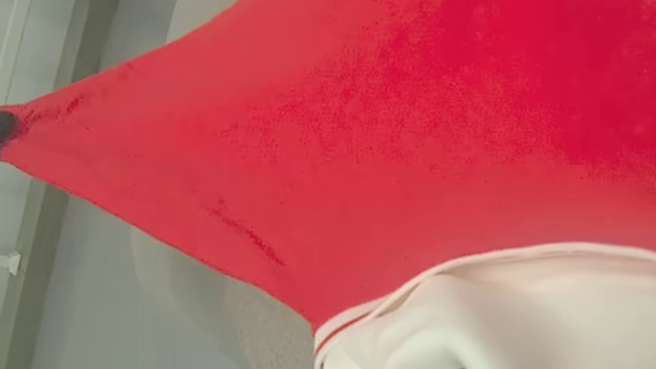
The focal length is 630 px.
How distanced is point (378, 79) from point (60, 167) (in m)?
0.178

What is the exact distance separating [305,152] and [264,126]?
0.028m

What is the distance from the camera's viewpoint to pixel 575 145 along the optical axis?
19.3 centimetres

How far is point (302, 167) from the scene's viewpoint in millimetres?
280

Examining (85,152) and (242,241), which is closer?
(242,241)

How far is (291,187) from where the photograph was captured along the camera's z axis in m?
0.279

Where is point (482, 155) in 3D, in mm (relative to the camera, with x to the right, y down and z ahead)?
(54, -11, 221)

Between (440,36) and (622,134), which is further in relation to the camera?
(440,36)

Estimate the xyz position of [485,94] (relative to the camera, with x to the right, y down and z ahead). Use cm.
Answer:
(5.6, -3.3, 22.7)

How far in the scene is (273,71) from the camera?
0.306 meters

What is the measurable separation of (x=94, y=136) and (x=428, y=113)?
0.621 feet

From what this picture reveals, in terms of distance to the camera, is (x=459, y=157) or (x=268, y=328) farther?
(x=268, y=328)

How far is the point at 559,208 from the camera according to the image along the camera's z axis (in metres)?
0.190

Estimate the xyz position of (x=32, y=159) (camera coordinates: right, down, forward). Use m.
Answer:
(-0.147, -0.010, 0.367)

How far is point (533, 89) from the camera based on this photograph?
21.2cm

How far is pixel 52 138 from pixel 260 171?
0.446 feet

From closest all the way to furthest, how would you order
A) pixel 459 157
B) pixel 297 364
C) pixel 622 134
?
pixel 622 134
pixel 459 157
pixel 297 364

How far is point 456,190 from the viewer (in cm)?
22.4

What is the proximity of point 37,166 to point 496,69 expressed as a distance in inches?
9.72

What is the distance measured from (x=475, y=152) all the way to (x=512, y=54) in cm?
3.7

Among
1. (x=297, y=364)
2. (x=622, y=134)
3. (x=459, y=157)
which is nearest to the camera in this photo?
(x=622, y=134)

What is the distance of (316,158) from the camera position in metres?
0.276

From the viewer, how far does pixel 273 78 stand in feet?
1.000
